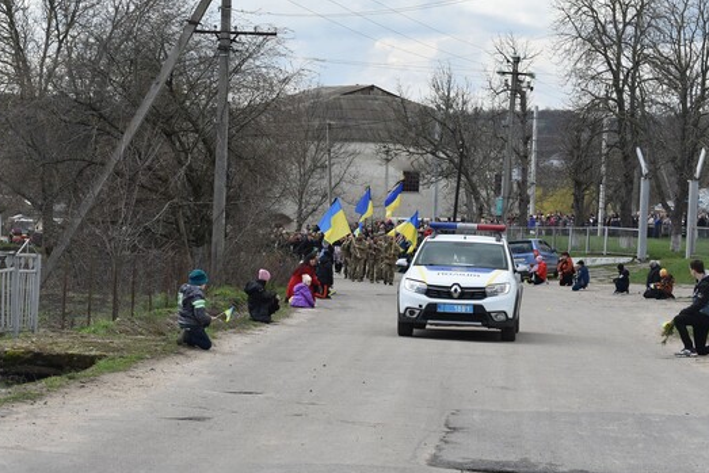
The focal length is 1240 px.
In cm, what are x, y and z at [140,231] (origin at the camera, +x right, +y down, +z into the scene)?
(-507, -13, 2940)

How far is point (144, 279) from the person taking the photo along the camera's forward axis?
26627 millimetres

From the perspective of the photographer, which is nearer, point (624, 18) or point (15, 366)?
point (15, 366)

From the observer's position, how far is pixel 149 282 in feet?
86.0

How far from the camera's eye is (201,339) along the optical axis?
53.6 feet

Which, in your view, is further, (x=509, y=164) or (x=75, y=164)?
(x=509, y=164)

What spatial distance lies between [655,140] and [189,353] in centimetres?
5152

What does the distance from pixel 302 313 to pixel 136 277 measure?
359 centimetres

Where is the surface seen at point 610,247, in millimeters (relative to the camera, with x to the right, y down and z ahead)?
(12012, 509, 57941)

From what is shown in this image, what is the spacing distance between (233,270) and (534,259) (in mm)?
19220

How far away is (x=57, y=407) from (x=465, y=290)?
10261mm

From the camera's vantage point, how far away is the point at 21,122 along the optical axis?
128ft

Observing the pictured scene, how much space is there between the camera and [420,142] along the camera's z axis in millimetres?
68775

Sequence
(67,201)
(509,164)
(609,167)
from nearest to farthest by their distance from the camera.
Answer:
(67,201), (509,164), (609,167)

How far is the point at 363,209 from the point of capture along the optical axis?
144ft

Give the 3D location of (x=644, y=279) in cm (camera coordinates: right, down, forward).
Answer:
(1066, 159, 4539)

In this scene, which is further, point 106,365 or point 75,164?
point 75,164

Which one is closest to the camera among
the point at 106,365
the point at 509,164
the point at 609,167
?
the point at 106,365

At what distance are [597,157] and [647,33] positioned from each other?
782 centimetres

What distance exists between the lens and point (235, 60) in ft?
113

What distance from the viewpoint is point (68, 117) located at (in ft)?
109

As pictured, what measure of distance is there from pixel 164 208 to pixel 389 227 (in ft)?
74.0

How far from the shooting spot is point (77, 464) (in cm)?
816
